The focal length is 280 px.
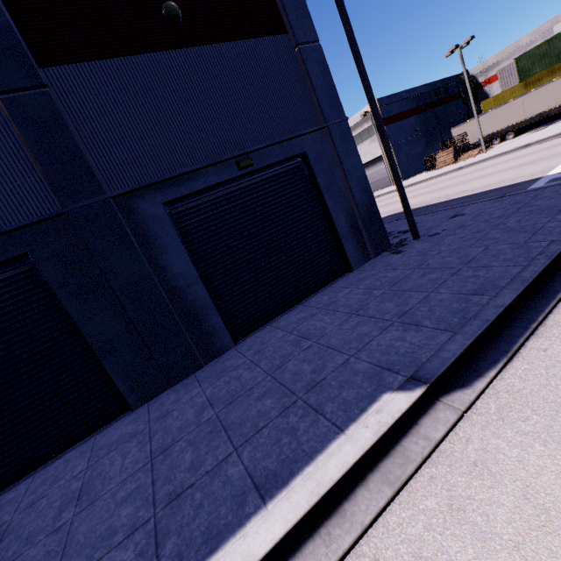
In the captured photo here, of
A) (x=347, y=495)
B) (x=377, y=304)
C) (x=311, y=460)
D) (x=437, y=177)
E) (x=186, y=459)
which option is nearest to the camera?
(x=347, y=495)

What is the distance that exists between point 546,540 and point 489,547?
420 mm

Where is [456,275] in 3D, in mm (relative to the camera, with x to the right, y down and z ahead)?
(4031, -111, 6434)

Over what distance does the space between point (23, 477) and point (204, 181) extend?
27.2ft

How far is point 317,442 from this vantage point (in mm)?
3723

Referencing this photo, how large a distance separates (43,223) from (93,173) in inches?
60.8

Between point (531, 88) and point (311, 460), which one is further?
point (531, 88)

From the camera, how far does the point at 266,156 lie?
8.67m

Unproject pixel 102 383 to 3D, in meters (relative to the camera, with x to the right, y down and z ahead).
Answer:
(-4.49, 2.61, 7.10)

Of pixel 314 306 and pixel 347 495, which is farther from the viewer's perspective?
pixel 314 306

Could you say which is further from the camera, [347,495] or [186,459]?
[186,459]

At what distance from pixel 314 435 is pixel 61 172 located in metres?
7.39

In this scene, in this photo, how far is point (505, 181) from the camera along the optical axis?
46.3 ft

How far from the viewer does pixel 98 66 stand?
6699mm

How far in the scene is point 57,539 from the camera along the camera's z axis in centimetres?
407

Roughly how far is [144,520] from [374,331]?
4716 mm

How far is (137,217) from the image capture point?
7102 mm

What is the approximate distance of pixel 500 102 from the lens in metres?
35.0

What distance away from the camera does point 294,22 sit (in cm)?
880

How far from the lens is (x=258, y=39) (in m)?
8.50

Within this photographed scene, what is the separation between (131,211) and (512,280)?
8475 mm

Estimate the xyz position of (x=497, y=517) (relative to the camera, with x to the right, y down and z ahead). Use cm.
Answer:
(192, 210, 248)

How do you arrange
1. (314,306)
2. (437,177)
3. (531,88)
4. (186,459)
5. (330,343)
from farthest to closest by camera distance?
(531,88), (437,177), (314,306), (330,343), (186,459)
